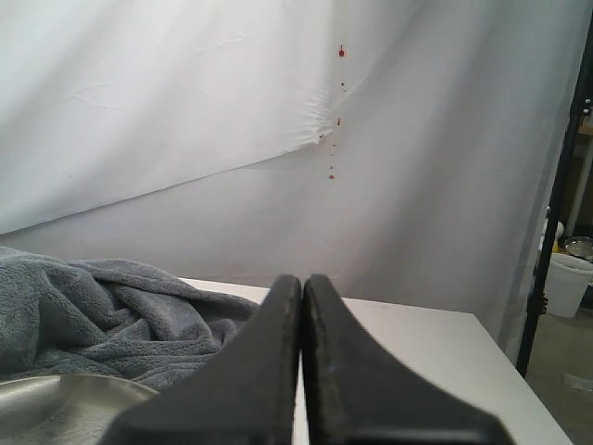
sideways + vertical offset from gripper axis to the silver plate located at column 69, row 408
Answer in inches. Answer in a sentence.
The sideways and vertical offset from the gripper's axis to the silver plate located at column 69, row 408 is 8.1 in left and 9.7 in down.
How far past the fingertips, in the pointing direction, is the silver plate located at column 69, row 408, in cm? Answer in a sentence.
The approach-axis offset between the TCP and the silver plate located at column 69, row 408 is 22.9 cm.
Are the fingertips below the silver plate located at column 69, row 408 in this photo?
No.
